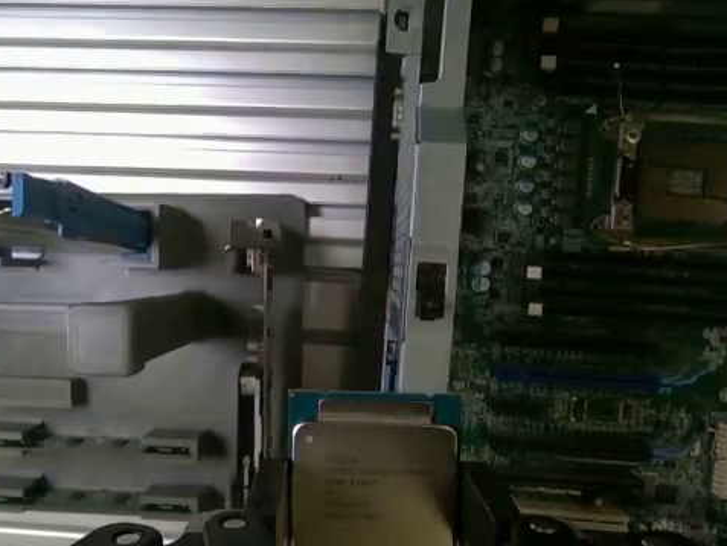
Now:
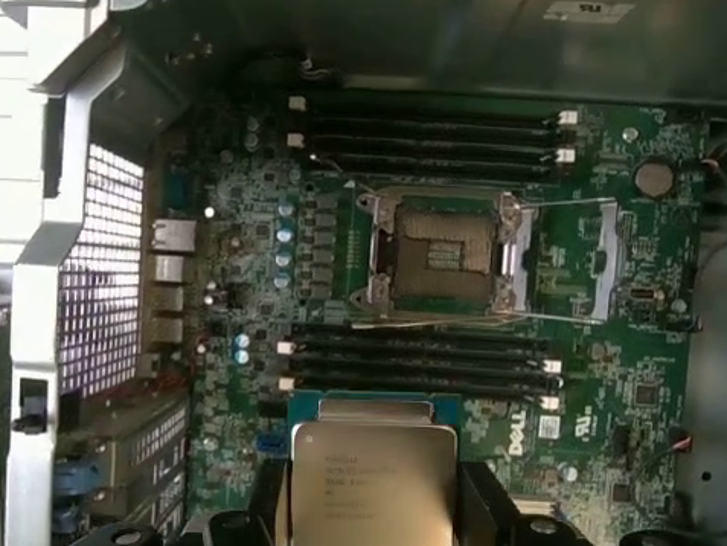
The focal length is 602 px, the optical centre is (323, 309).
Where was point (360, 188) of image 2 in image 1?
[603, 113]
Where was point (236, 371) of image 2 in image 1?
[471, 300]
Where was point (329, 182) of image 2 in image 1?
[571, 108]
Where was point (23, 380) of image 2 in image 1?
[421, 264]
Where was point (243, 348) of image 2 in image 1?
[483, 275]
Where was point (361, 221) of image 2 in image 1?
[603, 148]
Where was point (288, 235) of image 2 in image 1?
[533, 161]
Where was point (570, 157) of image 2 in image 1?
out of view
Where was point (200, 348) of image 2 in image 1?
hidden
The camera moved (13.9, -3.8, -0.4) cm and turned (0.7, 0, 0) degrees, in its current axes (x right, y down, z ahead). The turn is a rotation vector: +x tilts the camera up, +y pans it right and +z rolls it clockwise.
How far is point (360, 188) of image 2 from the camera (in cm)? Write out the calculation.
Match in image 1: (603, 113)
Lens distortion: small
Corrected for the turn = (603, 113) rotated by (-0.7, 0, 0) degrees = (602, 121)
Parallax in x = 602 - 360 = 242 px
Pixels from centre = 602 - 323 = 279 px
Depth = (focal length * move right - pixels from centre * move ahead) / parallax = (602 * 13.9 - 279 * (-0.4)) / 242 = (8367.8 - (-111.6)) / 242 = 8479.4 / 242 = 35.0 cm
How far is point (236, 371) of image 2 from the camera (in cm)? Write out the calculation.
Match in image 1: (471, 300)
Lens distortion: small
Corrected for the turn = (471, 300) rotated by (-0.7, 0, 0) degrees = (471, 307)
Parallax in x = 471 - 236 = 235 px
Pixels from centre = 471 - 323 = 148 px
Depth = (focal length * move right - pixels from centre * move ahead) / parallax = (602 * 13.9 - 148 * (-0.4)) / 235 = (8367.8 - (-59.2)) / 235 = 8427 / 235 = 35.9 cm
